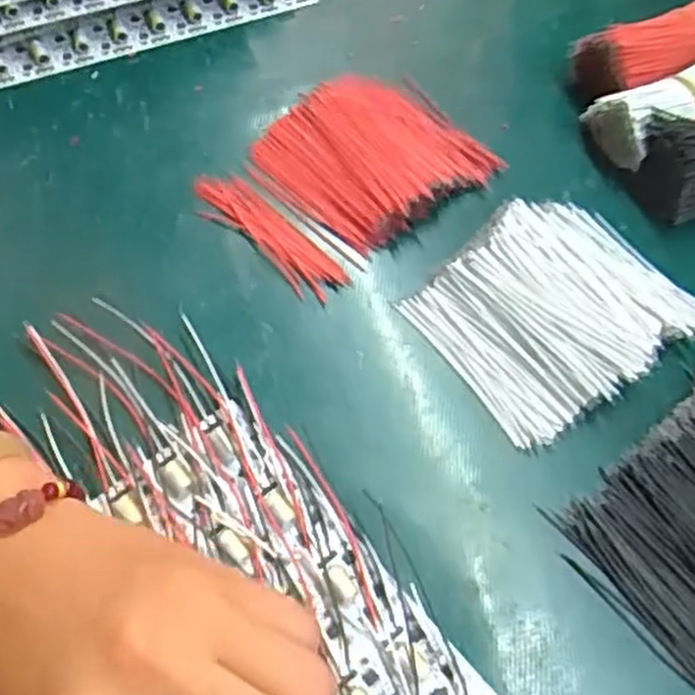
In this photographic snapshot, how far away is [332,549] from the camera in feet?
0.97

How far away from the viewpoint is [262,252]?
364mm

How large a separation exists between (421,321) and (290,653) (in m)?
0.17

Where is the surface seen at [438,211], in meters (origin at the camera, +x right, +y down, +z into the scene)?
(0.044, -0.068, 0.388)

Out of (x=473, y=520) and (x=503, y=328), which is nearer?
(x=473, y=520)

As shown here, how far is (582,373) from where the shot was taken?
32.7cm

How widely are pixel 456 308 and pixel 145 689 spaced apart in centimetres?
21.4

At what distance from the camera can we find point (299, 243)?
365 mm

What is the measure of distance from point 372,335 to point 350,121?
119mm

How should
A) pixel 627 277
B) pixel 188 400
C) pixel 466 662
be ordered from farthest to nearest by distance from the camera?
pixel 627 277, pixel 188 400, pixel 466 662

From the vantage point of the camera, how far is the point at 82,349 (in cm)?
32.2

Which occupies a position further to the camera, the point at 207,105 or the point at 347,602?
the point at 207,105

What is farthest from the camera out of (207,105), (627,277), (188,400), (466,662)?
(207,105)

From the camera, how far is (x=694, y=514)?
0.31m

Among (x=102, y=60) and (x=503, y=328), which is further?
(x=102, y=60)

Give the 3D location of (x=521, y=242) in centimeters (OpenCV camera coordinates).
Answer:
(7.6, -4.7, 35.1)

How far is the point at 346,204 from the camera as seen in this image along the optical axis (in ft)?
1.22

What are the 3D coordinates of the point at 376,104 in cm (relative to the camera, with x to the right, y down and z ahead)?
(1.4, -12.4, 39.3)

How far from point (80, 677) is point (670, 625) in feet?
0.69

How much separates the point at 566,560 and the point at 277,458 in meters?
0.12

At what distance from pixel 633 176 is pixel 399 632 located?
25.0cm

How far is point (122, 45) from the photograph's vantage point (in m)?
0.42

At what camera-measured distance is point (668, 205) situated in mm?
383
